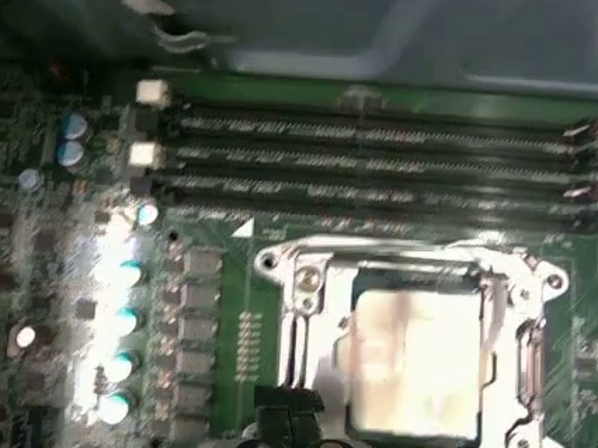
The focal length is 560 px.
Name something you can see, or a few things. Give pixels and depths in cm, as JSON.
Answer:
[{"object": "cpu", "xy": [412, 363], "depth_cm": 18.0}]

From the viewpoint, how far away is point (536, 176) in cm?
19.5

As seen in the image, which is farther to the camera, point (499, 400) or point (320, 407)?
point (499, 400)

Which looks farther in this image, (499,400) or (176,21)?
(499,400)

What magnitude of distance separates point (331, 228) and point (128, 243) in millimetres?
69

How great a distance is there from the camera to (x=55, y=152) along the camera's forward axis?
0.606ft

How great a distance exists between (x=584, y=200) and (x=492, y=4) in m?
0.081

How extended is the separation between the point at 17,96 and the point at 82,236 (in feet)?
0.182

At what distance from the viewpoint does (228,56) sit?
187 mm

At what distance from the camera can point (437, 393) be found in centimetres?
18.0

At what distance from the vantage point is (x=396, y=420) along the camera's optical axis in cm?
17.9

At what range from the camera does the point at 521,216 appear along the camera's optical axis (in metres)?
0.194

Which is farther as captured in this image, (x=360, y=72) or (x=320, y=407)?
(x=360, y=72)

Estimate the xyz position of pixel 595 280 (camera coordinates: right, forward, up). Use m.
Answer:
(0.100, 0.196, -0.019)

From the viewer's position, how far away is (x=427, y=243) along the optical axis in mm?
190

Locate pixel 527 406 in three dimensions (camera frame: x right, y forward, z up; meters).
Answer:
(0.072, 0.185, -0.058)

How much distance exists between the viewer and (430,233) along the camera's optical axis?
0.626 ft

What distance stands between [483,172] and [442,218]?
22 mm
